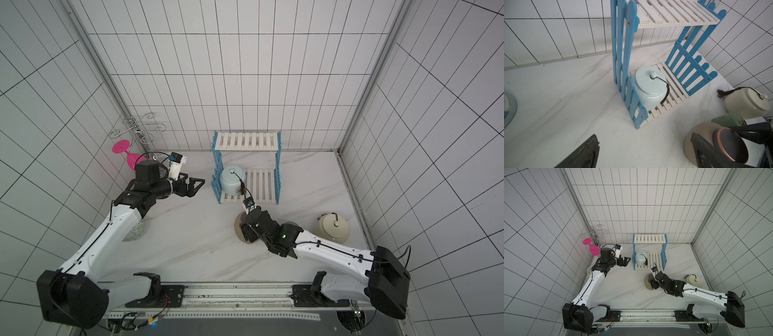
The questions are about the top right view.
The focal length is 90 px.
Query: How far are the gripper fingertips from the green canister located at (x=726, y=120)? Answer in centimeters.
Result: 41.1 centimeters
